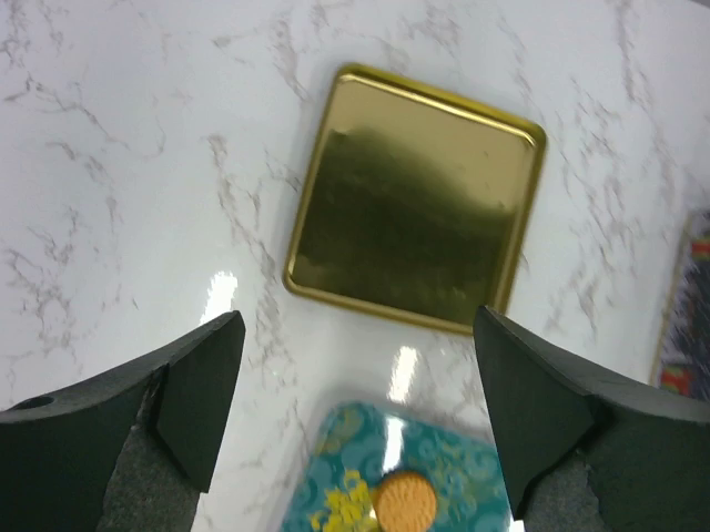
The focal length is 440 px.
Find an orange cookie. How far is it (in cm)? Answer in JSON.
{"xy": [405, 501], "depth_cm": 32.4}
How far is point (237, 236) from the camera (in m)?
0.318
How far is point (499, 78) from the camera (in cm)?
34.6
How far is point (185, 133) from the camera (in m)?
0.311
